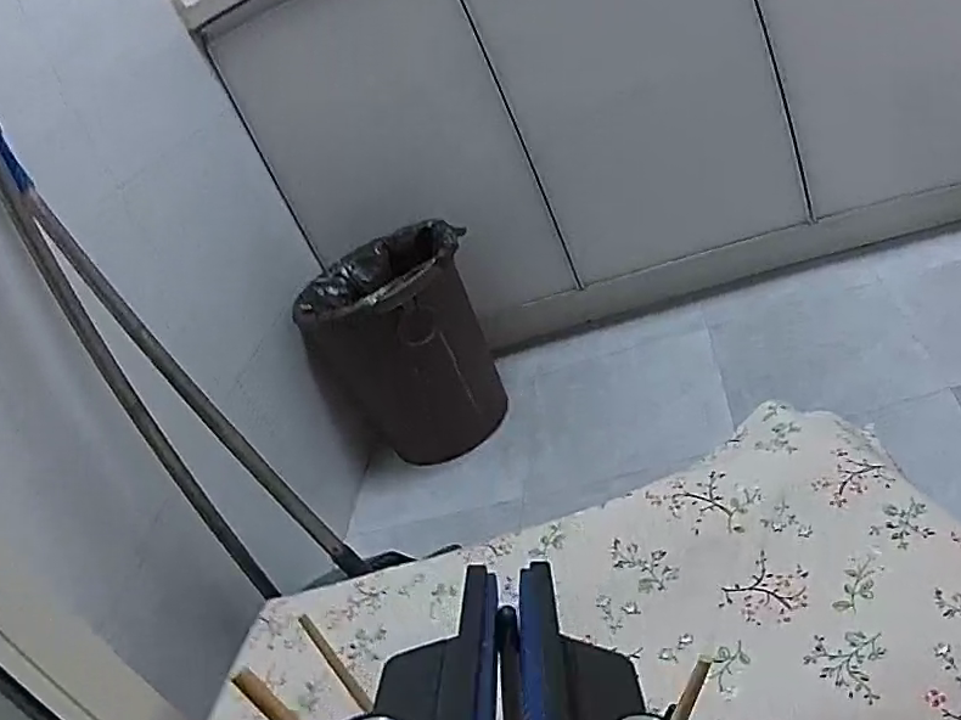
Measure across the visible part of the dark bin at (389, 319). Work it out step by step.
Real size: about 36.0 cm
Opposite edges: (365, 246), (460, 454)
Apparent size = sqrt((460 - 365)^2 + (454 - 246)^2) = 229 px
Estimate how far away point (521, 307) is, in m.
1.264
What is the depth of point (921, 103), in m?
0.975
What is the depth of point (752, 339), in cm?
110.0
